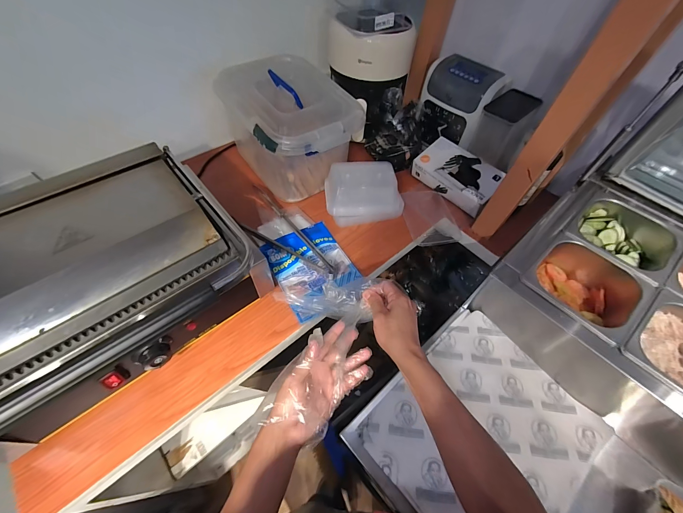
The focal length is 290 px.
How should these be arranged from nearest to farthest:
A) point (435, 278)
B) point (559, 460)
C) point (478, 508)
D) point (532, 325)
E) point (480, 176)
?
1. point (478, 508)
2. point (559, 460)
3. point (532, 325)
4. point (480, 176)
5. point (435, 278)

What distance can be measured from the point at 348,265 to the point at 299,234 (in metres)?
0.14

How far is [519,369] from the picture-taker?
574 millimetres

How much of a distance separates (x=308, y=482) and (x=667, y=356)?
1.20 metres

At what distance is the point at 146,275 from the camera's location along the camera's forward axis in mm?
404

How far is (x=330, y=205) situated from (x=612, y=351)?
0.58 meters

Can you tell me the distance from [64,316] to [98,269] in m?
0.07

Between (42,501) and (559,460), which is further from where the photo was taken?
(559,460)

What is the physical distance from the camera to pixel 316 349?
1.268 ft

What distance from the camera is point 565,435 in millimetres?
519

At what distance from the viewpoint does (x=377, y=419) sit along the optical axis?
20.20 inches

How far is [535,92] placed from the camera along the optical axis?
2.301 feet

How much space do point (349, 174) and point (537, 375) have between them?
564mm

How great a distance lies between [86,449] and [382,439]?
45.7 cm

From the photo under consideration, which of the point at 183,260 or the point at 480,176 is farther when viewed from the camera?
the point at 480,176

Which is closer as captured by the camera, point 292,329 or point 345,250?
point 292,329

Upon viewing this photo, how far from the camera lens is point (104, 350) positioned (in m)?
0.31

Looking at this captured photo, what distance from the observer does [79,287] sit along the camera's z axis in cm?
37.9

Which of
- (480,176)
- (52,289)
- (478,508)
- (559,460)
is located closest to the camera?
(478,508)

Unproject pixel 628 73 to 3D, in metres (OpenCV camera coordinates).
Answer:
(0.493, -0.314, 0.494)

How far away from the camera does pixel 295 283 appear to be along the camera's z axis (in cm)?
59.6

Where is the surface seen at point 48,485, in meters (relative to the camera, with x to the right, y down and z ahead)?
(-0.406, 0.317, 0.398)

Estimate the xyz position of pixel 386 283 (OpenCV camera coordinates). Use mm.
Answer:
(71, 42, 452)
